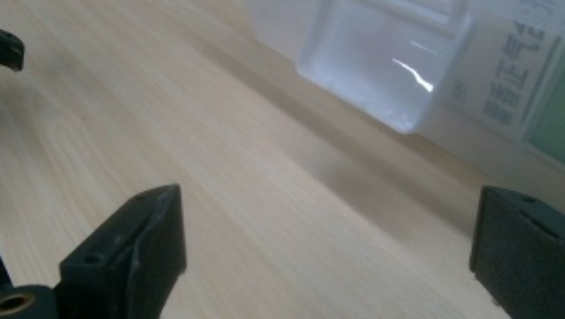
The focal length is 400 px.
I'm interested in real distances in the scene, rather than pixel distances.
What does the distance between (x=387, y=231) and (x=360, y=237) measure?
1.4 cm

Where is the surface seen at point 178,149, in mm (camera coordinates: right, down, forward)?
(-64, -6, 251)

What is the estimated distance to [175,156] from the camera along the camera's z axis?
24.8 centimetres

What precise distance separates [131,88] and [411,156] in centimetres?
20.4

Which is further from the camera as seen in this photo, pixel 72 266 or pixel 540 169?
pixel 540 169

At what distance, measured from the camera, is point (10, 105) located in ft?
1.021

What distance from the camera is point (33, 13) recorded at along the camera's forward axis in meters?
0.388

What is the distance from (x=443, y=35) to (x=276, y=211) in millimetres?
116

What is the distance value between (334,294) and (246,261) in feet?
0.154

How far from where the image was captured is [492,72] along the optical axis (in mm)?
160

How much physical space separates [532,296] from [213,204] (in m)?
0.170

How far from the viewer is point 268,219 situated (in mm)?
209

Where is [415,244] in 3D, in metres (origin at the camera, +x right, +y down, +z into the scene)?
(0.063, 0.040, 0.185)

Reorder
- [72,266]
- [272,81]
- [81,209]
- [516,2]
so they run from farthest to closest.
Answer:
1. [272,81]
2. [81,209]
3. [516,2]
4. [72,266]

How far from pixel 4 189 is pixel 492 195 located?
284 mm

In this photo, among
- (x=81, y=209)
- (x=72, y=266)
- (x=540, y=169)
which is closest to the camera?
(x=72, y=266)

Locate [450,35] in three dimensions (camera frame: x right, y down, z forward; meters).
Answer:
(0.059, -0.043, 0.141)

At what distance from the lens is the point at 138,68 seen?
30.8 cm

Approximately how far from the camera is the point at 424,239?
0.185 metres

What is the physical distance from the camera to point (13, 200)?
0.827 ft

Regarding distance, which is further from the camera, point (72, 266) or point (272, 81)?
point (272, 81)

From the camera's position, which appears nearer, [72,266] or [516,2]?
[72,266]

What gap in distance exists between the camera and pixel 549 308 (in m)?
0.071
